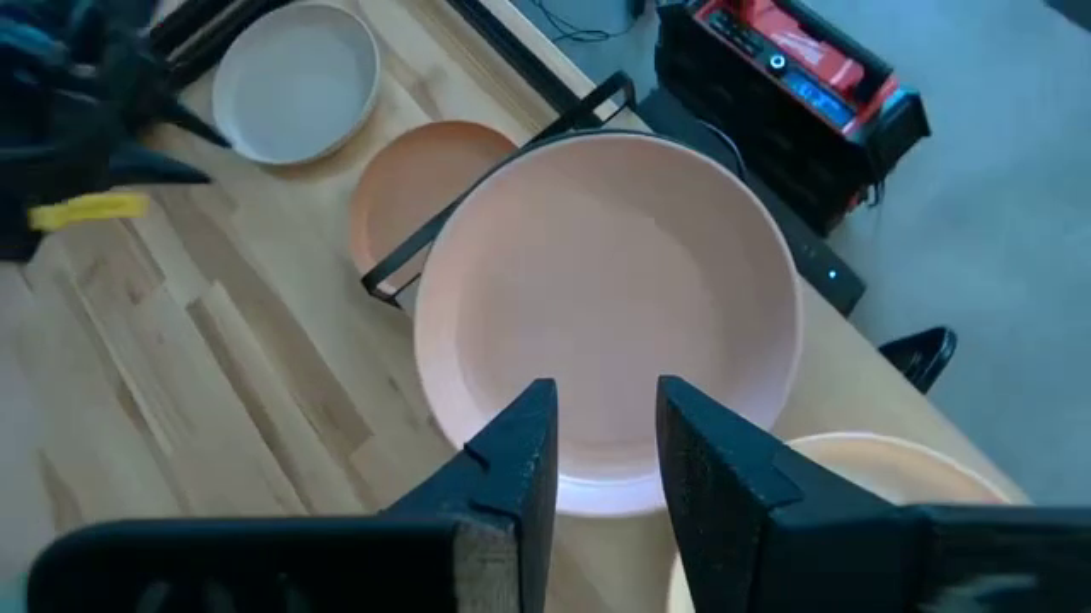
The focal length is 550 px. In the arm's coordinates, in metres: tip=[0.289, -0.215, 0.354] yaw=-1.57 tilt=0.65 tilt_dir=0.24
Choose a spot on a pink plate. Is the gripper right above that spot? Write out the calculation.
Pink plate: pixel (606, 315)
Where the gripper would land: (646, 444)
Error right in the picture ≈ -0.016 m
Error up in the picture ≈ 0.064 m
Picture right, in the arm's axes = (cos(yaw), sin(yaw)) = (cos(-1.57), sin(-1.57)) = (0.001, -1.000)
Picture up, in the arm's axes = (-sin(yaw), cos(yaw)) = (1.000, 0.001)
Move = error right × picture right + error up × picture up = -0.016 × (0.001, -1.000) + 0.064 × (1.000, 0.001) = (0.064, 0.016) m
Goal = tip + move = (0.289, -0.215) + (0.064, 0.016) = (0.353, -0.199) m
Length of the move = √(0.064² + 0.016²) = 0.066 m
Lined up (within 0.02 m)? 0.066 ≥ 0.02, so no
